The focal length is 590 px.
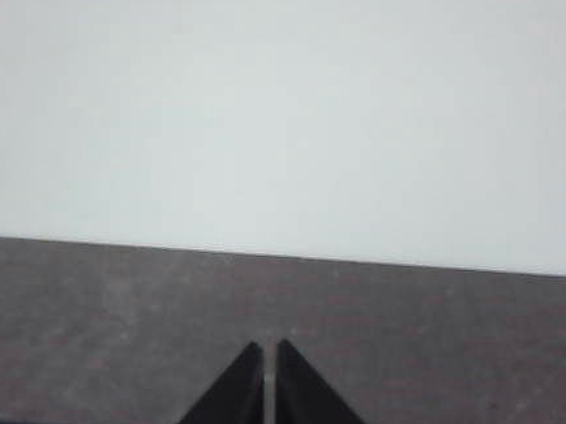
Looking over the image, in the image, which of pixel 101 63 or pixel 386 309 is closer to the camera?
pixel 386 309

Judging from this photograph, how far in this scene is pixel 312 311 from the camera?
0.633 meters

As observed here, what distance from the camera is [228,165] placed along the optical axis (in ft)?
2.410

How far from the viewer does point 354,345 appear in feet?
1.879

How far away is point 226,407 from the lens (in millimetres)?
92

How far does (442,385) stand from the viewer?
1.698 ft

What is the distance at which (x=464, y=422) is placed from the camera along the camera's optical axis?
0.472 m

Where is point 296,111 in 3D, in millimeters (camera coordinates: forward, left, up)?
(706, -16, 120)

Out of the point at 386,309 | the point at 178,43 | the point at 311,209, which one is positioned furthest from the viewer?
the point at 311,209

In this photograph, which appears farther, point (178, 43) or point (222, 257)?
point (222, 257)

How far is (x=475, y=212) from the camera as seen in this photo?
0.729 meters

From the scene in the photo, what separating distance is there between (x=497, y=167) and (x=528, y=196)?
53mm

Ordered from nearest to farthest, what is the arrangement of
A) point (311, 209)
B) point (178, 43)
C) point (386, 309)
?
point (386, 309), point (178, 43), point (311, 209)

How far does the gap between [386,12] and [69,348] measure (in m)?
0.485

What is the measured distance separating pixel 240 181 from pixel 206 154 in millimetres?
54

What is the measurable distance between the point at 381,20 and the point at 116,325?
437 millimetres

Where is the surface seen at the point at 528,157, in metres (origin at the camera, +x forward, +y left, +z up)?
(0.702, -0.288, 0.064)

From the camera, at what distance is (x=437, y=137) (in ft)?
2.307

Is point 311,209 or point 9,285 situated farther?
point 311,209

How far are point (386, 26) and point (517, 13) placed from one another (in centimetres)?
13.9

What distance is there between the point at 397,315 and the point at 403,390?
137 mm

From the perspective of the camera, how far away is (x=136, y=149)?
0.738 meters

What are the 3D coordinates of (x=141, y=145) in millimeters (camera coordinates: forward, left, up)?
(735, 178, 84)
